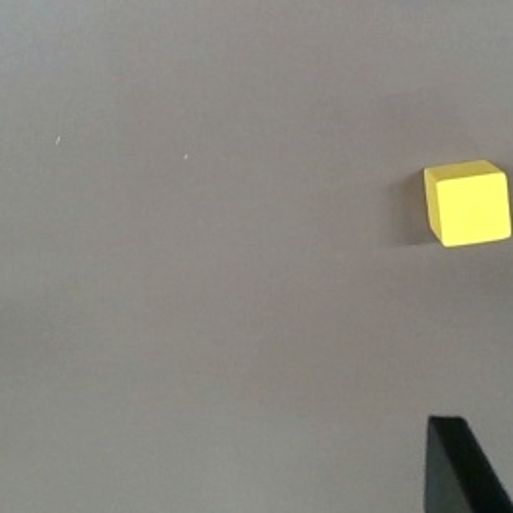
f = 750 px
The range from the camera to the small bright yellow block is 52.8 cm.
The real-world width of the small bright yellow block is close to 5.5 cm.
